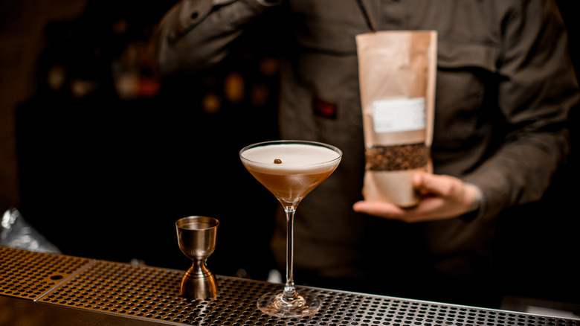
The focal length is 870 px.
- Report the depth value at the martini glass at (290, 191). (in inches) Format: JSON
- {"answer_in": 35.8}
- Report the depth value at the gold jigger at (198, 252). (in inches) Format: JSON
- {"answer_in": 36.1}
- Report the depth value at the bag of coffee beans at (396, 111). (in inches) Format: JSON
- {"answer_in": 42.3}
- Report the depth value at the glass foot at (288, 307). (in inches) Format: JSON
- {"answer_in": 36.1}
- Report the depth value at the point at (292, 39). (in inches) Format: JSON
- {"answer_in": 52.6}
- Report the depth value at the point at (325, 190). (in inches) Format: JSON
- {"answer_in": 52.9}
